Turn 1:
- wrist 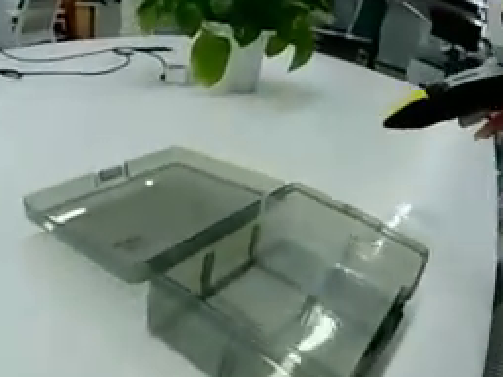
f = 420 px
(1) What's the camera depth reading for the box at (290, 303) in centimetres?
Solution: Close to 26cm.
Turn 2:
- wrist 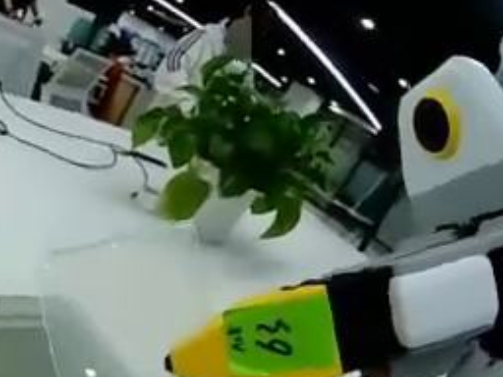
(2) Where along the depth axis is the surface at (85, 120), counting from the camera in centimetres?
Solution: Looks like 112cm.
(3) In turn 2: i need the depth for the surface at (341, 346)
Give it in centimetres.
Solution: 11cm or so.
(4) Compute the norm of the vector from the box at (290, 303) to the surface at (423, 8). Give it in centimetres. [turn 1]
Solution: That's roughly 583cm.
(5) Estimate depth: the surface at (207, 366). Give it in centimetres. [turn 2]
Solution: Roughly 11cm from the viewpoint.
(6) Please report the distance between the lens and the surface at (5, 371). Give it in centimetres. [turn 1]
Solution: The camera is 16cm from the surface at (5, 371).
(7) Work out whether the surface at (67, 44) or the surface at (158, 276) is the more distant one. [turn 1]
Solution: The surface at (67, 44).
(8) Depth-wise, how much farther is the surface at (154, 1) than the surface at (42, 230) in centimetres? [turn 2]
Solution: by 477cm
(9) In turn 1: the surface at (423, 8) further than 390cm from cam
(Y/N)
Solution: Y
